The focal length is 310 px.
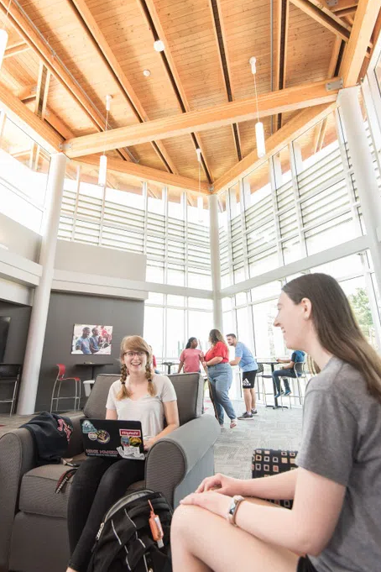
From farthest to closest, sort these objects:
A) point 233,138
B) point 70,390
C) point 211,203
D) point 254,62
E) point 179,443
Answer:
point 211,203 > point 233,138 > point 70,390 > point 254,62 > point 179,443

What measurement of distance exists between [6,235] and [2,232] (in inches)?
3.7

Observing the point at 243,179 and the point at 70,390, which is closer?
the point at 70,390

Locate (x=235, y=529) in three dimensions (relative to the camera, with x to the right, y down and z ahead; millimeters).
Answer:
(102, 552, 726)

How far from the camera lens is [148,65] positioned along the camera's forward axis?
6330mm

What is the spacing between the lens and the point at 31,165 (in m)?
7.56

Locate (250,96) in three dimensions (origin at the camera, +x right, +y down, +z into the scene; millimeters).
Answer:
(1388, -4399, 7081)

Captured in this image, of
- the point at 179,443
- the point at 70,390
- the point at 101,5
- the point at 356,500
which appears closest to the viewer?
the point at 356,500

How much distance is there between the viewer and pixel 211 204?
1083 centimetres

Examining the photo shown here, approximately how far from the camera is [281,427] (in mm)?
4637

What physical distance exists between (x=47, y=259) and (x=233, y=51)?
5.99m

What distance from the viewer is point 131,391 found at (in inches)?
82.8

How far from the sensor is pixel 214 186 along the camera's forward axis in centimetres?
1084

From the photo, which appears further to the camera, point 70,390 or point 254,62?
point 70,390

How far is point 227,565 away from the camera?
0.70m

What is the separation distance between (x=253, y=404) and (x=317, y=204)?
16.1ft

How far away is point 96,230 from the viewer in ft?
29.5

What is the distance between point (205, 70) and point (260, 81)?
1.29 m

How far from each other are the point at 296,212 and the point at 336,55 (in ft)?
10.9

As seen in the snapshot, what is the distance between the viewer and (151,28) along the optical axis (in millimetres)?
5451

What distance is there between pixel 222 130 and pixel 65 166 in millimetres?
4378

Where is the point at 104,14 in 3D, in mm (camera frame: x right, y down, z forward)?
(-1518, -4782, 5312)

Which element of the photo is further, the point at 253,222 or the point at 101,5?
the point at 253,222
